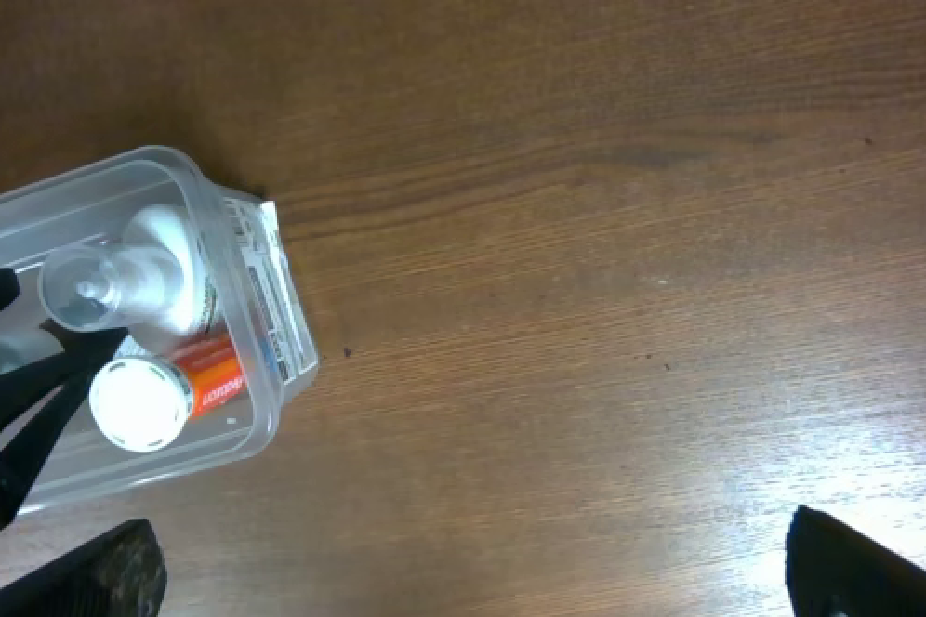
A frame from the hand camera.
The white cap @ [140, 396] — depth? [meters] 0.208
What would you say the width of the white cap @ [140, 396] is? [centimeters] 3.4
